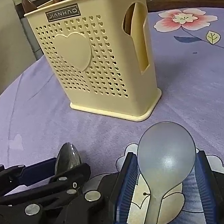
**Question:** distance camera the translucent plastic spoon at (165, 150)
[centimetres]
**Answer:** 12.6 cm or so.

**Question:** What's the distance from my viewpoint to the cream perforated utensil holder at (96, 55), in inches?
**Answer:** The depth is 8.2 in.

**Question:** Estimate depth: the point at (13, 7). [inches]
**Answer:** It's roughly 35.3 in from the lens.

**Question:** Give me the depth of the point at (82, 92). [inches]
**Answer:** Roughly 10.9 in.

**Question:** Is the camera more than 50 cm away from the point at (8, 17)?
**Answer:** Yes

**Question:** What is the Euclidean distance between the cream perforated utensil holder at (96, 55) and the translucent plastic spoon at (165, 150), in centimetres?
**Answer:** Around 12.6 cm, point to point.

